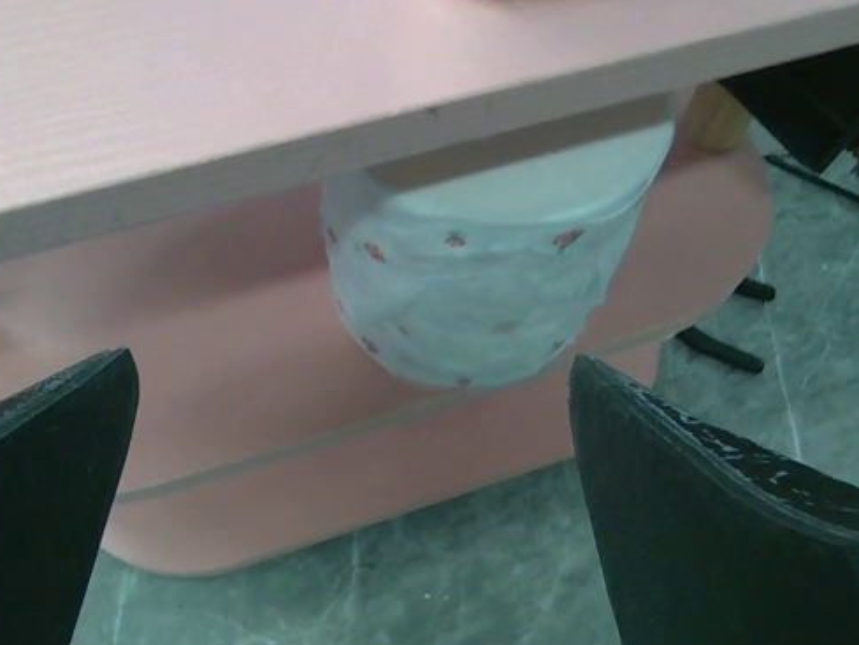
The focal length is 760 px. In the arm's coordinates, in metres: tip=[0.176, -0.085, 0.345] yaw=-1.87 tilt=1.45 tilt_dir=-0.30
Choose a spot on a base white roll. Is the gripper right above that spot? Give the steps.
Base white roll: at (478, 232)
Going straight down, the gripper lands at: (344, 627)
Offset right in the image ≈ 0.035 m
Offset up in the image ≈ 0.062 m
Image right, in the arm's axes = (cos(yaw), sin(yaw)) = (cos(-1.87), sin(-1.87)) = (-0.295, -0.956)
Image up, in the arm's axes = (-sin(yaw), cos(yaw)) = (0.956, -0.295)
Move = offset right × image right + offset up × image up = 0.035 × (-0.295, -0.956) + 0.062 × (0.956, -0.295) = (0.049, -0.052) m
Target = tip + move = (0.176, -0.085) + (0.049, -0.052) = (0.225, -0.137) m
Length of the move = √(0.049² + (-0.052)²) = 0.071 m
Lined up (within 0.02 m)? 0.071 ≥ 0.02, so no
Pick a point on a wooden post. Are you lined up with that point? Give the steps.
Wooden post: at (715, 118)
Going straight down, the gripper lands at: (344, 627)
Offset right in the image ≈ 0.167 m
Offset up in the image ≈ 0.192 m
Image right, in the arm's axes = (cos(yaw), sin(yaw)) = (cos(-1.87), sin(-1.87)) = (-0.295, -0.956)
Image up, in the arm's axes = (-sin(yaw), cos(yaw)) = (0.956, -0.295)
Move = offset right × image right + offset up × image up = 0.167 × (-0.295, -0.956) + 0.192 × (0.956, -0.295) = (0.134, -0.216) m
Target = tip + move = (0.176, -0.085) + (0.134, -0.216) = (0.310, -0.301) m
Length of the move = √(0.134² + (-0.216)²) = 0.254 m
Lined up (within 0.02 m)? 0.254 ≥ 0.02, so no
